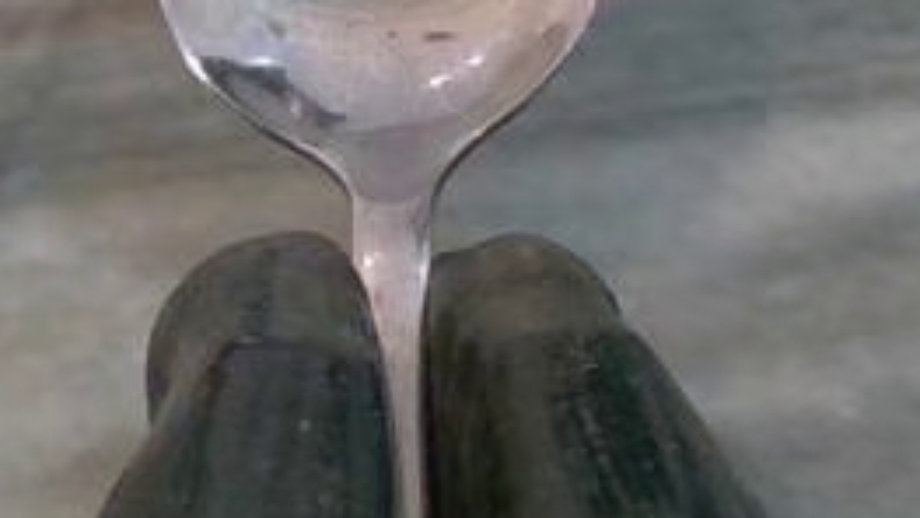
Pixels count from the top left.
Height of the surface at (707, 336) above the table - 0.000 m
